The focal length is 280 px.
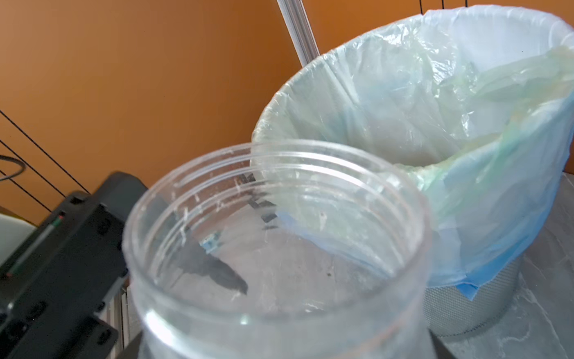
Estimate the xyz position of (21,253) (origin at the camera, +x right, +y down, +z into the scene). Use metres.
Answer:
(-0.120, 0.031, 0.127)

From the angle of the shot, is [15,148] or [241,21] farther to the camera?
[241,21]

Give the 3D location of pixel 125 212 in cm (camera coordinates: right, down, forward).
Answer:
(-8.1, 1.5, 14.0)

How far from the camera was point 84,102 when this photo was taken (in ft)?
1.795

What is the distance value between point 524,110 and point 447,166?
0.055 meters

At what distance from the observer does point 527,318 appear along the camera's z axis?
0.326m

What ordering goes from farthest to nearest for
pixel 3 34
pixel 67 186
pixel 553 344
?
pixel 67 186
pixel 3 34
pixel 553 344

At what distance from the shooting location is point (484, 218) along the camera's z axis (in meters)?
0.176

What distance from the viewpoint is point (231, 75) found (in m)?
0.676

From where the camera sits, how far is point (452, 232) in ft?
0.607

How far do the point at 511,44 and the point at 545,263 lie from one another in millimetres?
268

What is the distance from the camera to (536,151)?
154 mm

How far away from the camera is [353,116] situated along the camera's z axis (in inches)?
15.51

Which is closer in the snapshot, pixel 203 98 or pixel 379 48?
pixel 379 48

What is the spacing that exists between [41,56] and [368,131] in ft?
1.964

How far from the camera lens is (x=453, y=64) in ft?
0.984

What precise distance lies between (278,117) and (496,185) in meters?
0.216

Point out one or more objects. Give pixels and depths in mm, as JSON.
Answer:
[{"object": "bin", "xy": [454, 59], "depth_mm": 296}]
